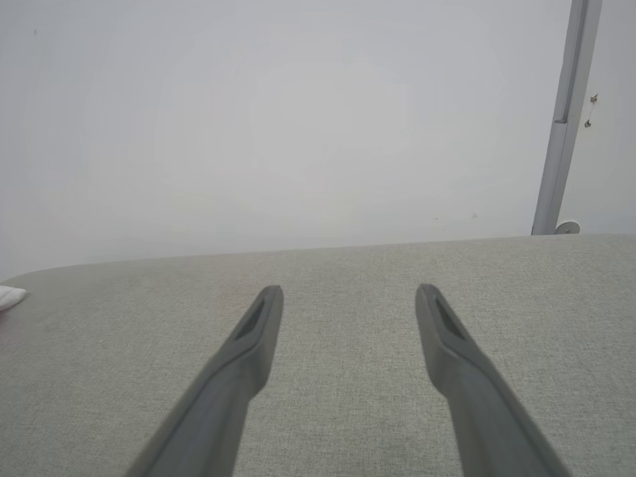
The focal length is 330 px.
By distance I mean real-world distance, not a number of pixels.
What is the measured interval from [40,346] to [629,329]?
589 mm

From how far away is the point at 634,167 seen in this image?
0.510 metres

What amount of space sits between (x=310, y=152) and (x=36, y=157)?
0.540 meters

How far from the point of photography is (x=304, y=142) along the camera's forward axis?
550mm

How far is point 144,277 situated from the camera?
47.7 centimetres

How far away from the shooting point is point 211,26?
0.484 metres

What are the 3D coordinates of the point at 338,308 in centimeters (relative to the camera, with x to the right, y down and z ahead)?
(2.1, 7.2, 33.4)

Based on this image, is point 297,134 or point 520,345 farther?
point 297,134

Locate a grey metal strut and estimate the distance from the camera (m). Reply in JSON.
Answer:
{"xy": [564, 120], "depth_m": 0.494}

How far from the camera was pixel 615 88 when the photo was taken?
0.459m

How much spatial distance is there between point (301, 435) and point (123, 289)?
1.111ft

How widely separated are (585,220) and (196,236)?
0.757m

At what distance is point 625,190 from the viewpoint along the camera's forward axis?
0.532m

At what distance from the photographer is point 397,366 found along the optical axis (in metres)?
0.263

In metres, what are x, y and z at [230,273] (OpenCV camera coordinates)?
(-0.114, 0.046, 0.438)

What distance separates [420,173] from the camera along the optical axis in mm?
547

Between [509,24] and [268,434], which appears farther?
[509,24]

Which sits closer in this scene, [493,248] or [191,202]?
[493,248]
